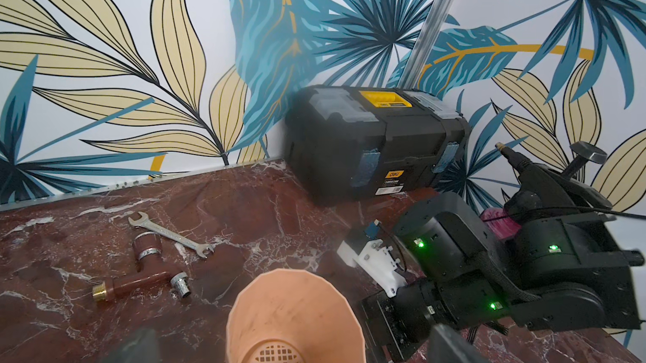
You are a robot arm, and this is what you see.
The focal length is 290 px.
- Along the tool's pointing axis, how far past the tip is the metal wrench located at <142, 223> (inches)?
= 12.7
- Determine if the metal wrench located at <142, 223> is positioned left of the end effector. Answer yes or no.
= yes
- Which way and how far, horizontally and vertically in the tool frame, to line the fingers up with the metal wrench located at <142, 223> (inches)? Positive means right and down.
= [-9.5, 7.4]
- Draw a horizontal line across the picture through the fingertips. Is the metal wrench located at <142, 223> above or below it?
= above
